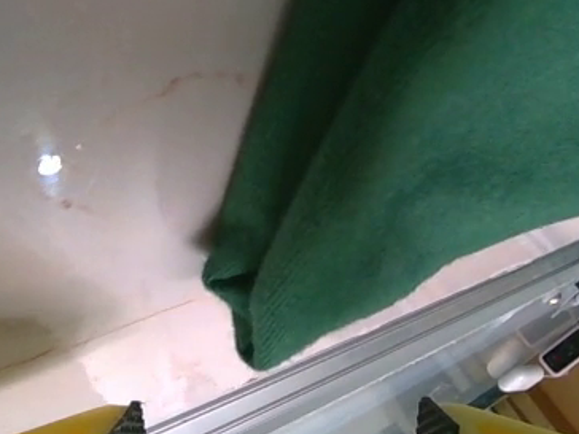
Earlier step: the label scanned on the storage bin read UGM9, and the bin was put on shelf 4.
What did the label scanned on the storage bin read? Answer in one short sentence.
The label on the storage bin read UGM9.
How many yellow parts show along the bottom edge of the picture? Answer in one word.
Two
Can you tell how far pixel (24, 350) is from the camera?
8.2 cm.
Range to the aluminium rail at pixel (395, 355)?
25.9 cm.
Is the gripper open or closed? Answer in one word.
Open
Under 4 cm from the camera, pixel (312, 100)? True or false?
False.
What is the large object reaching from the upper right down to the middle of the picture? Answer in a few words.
A dark green cloth
